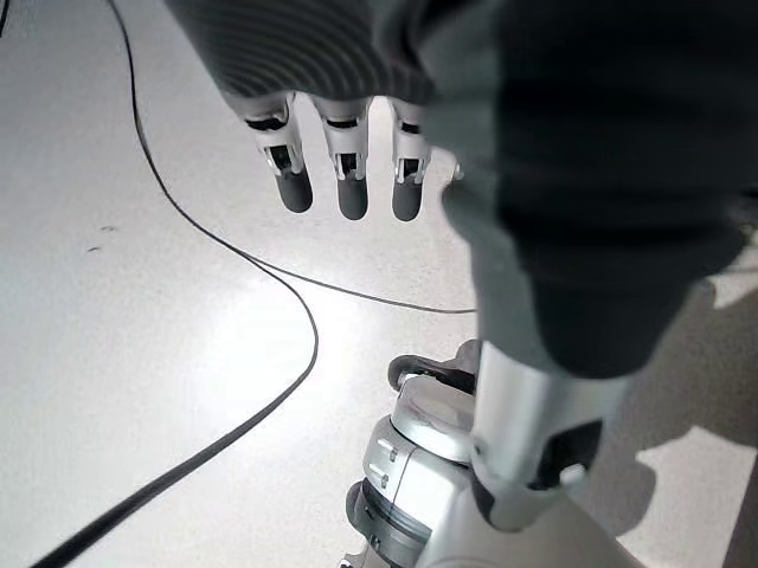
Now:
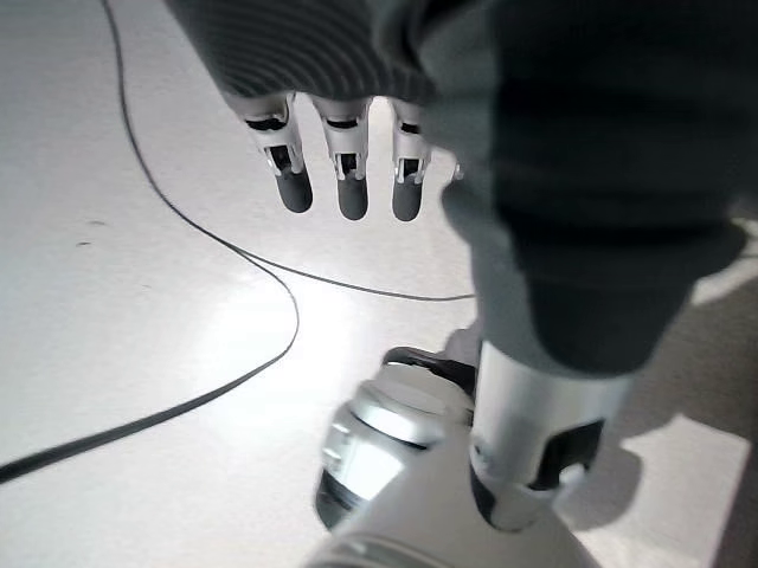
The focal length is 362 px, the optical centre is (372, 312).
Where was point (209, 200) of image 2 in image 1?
[219, 207]
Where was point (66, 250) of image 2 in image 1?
[78, 254]
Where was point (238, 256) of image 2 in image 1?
[249, 263]
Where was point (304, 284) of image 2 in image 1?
[315, 292]
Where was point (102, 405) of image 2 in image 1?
[112, 408]
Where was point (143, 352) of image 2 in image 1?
[153, 356]
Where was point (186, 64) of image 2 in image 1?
[198, 72]
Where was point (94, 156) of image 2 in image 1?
[106, 162]
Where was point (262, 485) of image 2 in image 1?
[268, 491]
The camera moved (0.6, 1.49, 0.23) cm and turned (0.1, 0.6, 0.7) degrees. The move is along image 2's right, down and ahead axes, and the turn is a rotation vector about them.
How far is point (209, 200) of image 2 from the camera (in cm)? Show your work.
Same point in image 1: (219, 207)
Lens distortion: small
With the camera's turn undone = (219, 207) rotated by (-0.1, -0.6, -0.7) degrees = (213, 209)
Shift in y = 209 - 200 = 9 px, too small to triangulate
Depth ≈ 61.9 cm
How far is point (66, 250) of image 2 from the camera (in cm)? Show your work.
Same point in image 1: (78, 254)
Lens distortion: too large to triangulate
Depth ≈ 66.9 cm
